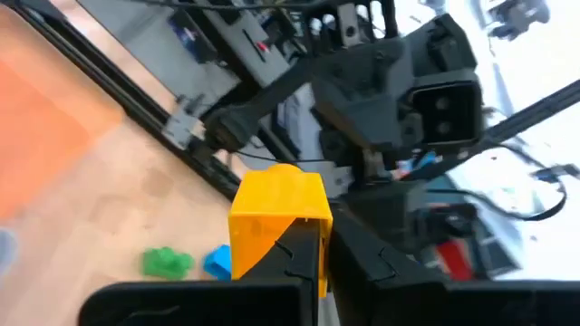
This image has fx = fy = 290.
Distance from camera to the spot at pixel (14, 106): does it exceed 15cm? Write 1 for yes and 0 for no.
1
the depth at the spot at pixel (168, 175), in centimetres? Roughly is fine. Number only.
55
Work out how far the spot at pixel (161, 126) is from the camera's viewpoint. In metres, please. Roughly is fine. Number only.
0.58
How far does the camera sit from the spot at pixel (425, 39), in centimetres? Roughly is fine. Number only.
25
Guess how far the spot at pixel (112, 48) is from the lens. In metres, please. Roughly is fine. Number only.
0.60
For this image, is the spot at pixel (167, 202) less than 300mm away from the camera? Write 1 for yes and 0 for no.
0
